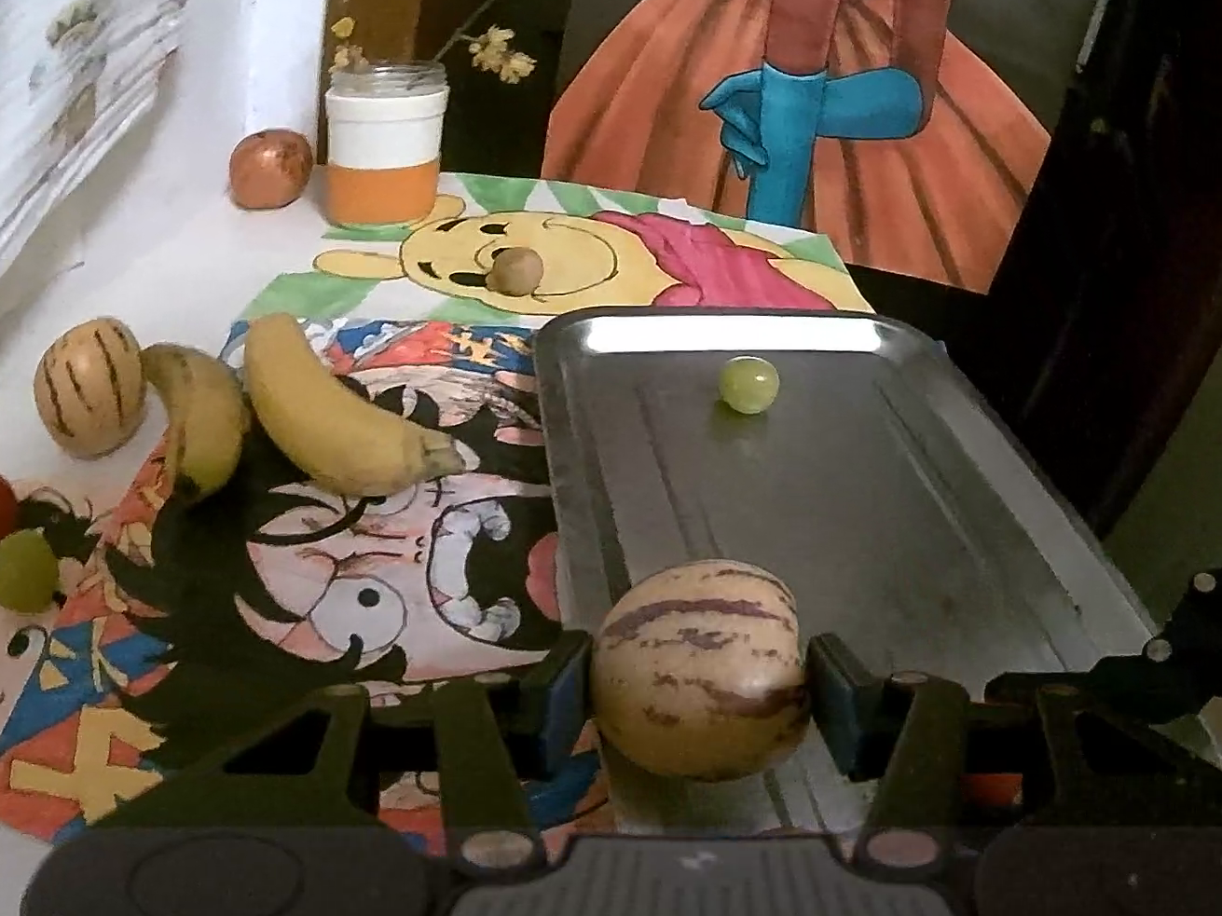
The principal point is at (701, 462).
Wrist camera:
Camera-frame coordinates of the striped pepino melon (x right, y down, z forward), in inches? (0.0, 1.4, 4.9)
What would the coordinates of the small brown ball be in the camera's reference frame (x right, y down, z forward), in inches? (-3.9, -4.4, 14.0)
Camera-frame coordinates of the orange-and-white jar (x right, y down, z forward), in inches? (-7.9, -8.2, 14.6)
